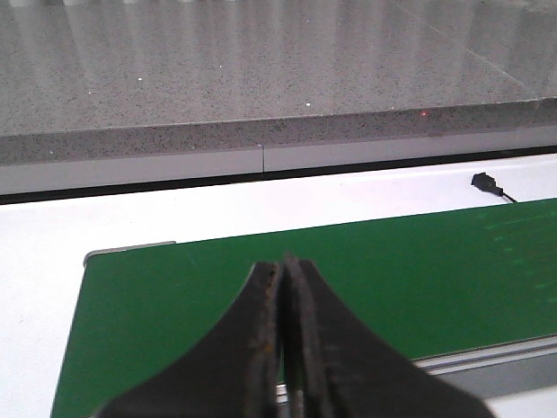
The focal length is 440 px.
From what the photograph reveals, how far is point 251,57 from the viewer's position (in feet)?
2.351

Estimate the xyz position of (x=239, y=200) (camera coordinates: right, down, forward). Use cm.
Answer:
(-5.1, -1.1, 57.2)

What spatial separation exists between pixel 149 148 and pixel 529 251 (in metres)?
0.430

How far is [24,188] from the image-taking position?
571mm

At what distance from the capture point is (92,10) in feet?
3.141

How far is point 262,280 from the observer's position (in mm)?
106

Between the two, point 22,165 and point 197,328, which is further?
point 22,165

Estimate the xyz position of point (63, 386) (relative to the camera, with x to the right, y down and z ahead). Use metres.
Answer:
(-0.140, 0.116, 0.296)

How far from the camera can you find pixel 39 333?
0.413 metres

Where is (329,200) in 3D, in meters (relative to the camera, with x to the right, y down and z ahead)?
(0.066, -0.011, 0.571)

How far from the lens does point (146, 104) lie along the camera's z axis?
57.7 centimetres

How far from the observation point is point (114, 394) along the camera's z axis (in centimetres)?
29.2

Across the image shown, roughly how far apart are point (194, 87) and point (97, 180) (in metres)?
0.184

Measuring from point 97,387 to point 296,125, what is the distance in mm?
373

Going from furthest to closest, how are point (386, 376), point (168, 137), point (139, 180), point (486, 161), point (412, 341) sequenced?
point (486, 161) → point (139, 180) → point (168, 137) → point (412, 341) → point (386, 376)

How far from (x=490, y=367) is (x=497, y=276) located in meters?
0.078

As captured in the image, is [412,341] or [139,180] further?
[139,180]

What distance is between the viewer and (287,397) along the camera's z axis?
0.407 ft

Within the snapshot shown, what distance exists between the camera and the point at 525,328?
33.0cm

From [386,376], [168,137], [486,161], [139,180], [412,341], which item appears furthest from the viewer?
[486,161]

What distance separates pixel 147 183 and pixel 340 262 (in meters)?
0.321

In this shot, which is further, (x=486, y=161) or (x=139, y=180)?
(x=486, y=161)
